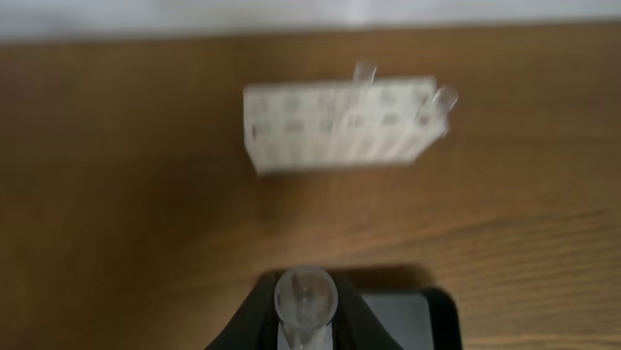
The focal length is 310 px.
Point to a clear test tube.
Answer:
[306,295]

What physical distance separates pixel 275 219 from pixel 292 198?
0.030 metres

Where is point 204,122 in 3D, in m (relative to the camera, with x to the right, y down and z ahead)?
(-0.121, -0.065, 0.378)

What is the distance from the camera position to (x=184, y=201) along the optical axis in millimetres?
350

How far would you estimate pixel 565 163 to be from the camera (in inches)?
14.75

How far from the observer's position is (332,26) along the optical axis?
0.413m

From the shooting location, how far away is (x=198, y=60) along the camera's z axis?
402 mm

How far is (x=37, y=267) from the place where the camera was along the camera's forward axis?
0.326 meters

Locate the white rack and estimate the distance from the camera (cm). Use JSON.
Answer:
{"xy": [340, 124], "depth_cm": 28.7}

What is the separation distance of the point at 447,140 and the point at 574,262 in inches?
7.42

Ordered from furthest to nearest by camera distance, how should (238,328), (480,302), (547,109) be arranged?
(547,109), (480,302), (238,328)

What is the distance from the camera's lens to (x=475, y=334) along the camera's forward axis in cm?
31.8

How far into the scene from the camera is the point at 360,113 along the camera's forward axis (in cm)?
29.0

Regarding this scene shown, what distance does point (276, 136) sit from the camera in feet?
0.926

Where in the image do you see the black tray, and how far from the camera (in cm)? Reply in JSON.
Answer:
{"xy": [427, 309], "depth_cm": 32.2}

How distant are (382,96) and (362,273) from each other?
0.182m

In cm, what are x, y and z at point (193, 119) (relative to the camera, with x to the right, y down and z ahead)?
(-13.4, -6.9, 37.9)

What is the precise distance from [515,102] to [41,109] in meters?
0.588

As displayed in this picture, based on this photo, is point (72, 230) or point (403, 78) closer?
point (72, 230)

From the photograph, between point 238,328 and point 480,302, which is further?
point 480,302
